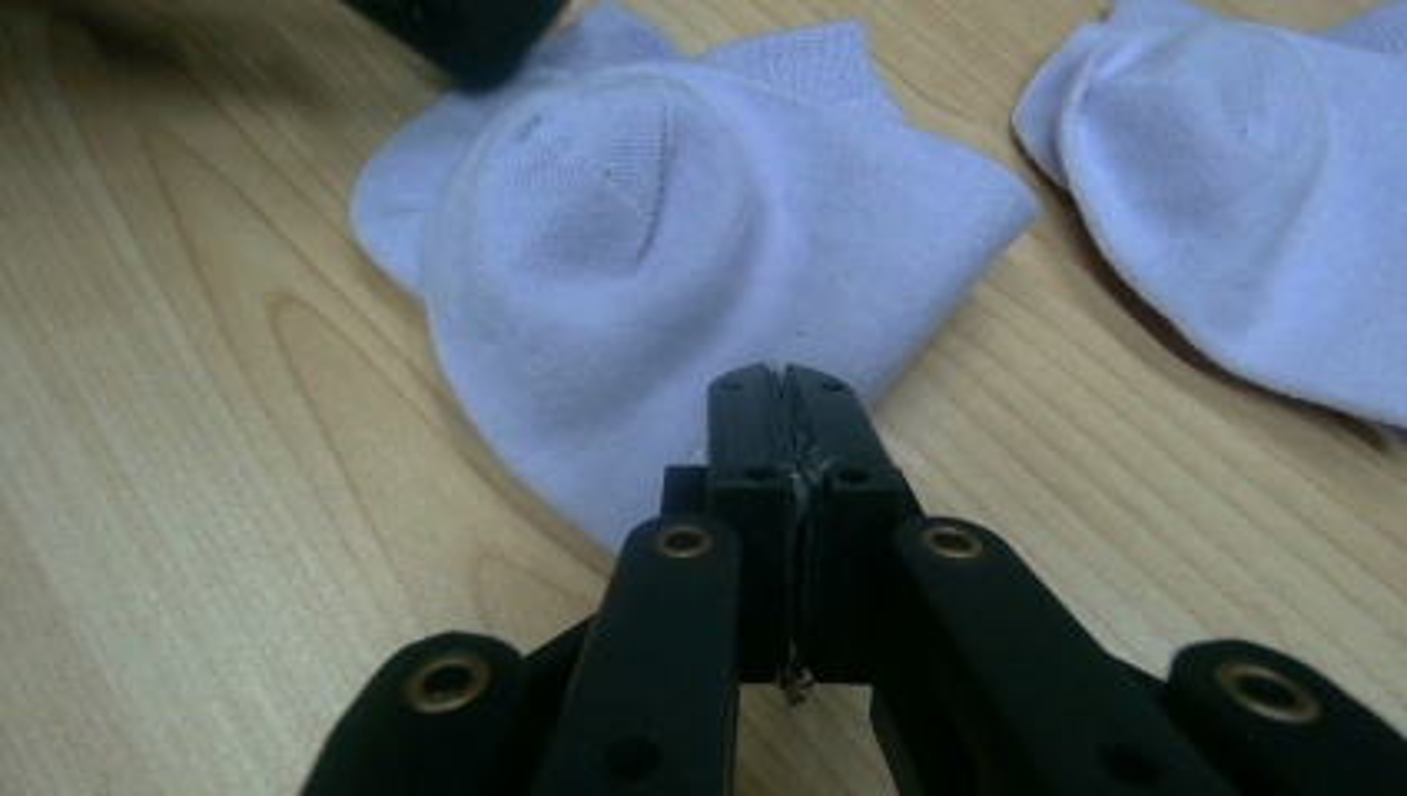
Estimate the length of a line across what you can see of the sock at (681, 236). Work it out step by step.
True span ≈ 9.0 cm
Edge pixels: (450, 378), (894, 106)
Apparent span = √((894 − 450)² + (378 − 106)²) = 521 px
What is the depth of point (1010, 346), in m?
0.128
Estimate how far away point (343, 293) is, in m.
0.123
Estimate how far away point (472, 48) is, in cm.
12.3
